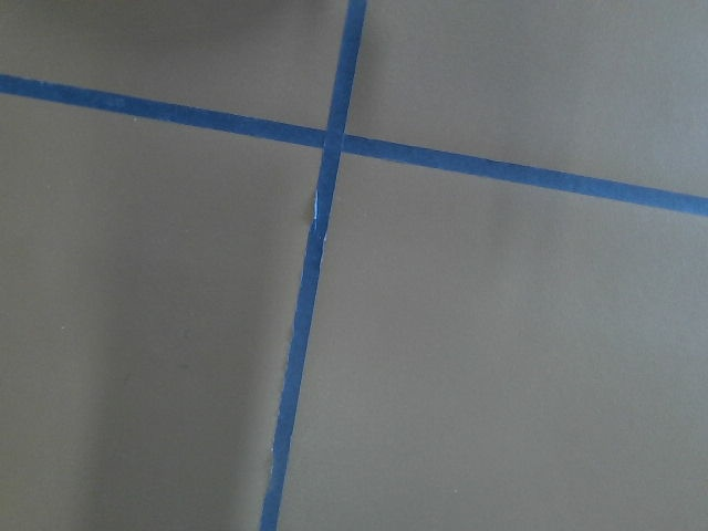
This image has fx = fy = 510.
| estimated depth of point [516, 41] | 276 millimeters |
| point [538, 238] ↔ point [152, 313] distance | 218 millimeters |
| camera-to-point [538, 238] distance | 284 millimeters |
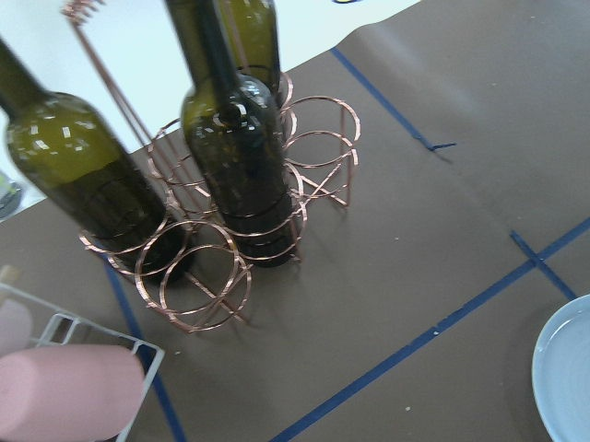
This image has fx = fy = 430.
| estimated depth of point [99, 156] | 335 millimeters |
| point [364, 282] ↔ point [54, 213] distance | 403 millimeters |
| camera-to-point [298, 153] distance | 552 millimeters |
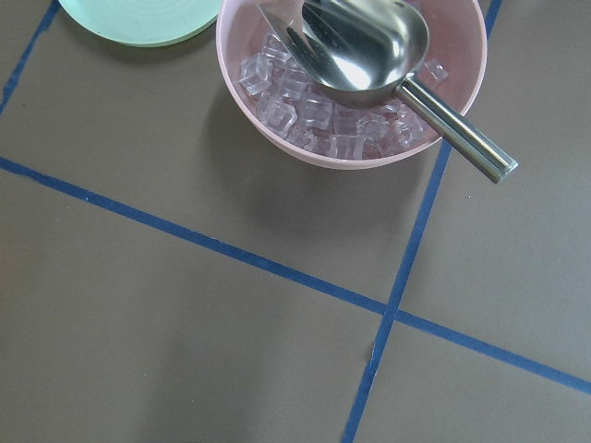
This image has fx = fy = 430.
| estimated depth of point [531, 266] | 383 millimeters |
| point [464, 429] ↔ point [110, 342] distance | 308 millimeters |
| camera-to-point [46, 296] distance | 365 millimeters |
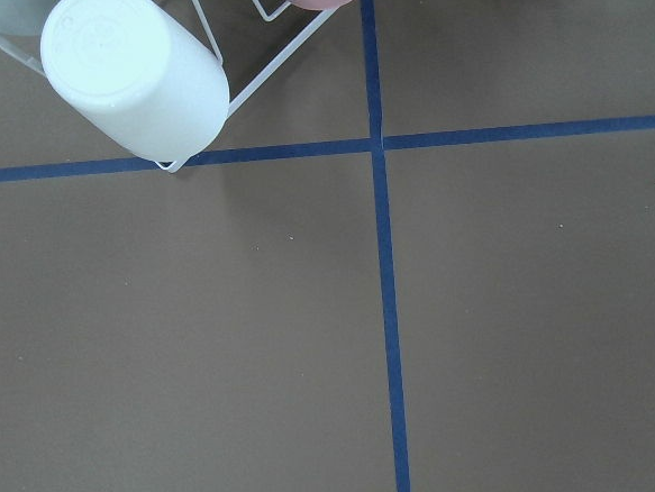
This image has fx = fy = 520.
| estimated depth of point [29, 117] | 394 millimeters |
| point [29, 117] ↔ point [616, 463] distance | 502 millimeters |
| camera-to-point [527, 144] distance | 379 millimeters |
